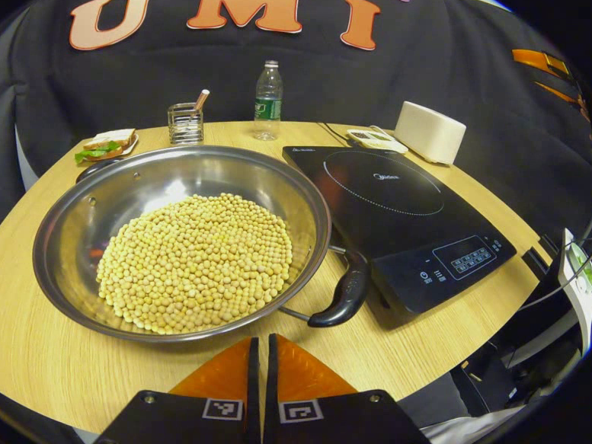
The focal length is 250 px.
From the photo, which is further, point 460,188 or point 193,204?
point 460,188

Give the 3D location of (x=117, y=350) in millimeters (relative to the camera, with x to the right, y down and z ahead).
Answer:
(-149, 129, 140)

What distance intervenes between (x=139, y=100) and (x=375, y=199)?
0.787 meters

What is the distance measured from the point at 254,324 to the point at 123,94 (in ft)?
2.790

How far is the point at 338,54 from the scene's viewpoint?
625mm

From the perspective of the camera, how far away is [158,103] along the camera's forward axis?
0.616 meters

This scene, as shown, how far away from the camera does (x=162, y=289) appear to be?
187mm

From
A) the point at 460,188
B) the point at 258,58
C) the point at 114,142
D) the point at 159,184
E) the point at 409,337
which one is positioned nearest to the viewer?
the point at 409,337

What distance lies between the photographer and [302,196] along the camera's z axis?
0.253 m

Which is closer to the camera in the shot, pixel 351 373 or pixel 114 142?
pixel 351 373

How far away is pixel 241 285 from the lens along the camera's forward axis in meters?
0.206

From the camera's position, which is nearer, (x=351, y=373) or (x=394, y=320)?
(x=351, y=373)

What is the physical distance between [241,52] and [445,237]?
780 millimetres

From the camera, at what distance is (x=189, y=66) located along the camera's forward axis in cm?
56.3

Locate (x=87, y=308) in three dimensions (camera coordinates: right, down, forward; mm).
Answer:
(-161, 79, 127)

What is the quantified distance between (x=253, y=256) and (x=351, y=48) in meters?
0.830

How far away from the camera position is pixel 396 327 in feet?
0.694

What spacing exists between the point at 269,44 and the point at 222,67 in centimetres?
17.4

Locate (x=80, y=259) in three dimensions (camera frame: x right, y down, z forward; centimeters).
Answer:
(-21.1, 4.3, 16.9)

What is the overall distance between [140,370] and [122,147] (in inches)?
19.66

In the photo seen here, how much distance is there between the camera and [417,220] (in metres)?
0.281

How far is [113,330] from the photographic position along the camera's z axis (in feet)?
0.316

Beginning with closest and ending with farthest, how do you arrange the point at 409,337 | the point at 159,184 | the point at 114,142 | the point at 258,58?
the point at 409,337
the point at 159,184
the point at 114,142
the point at 258,58
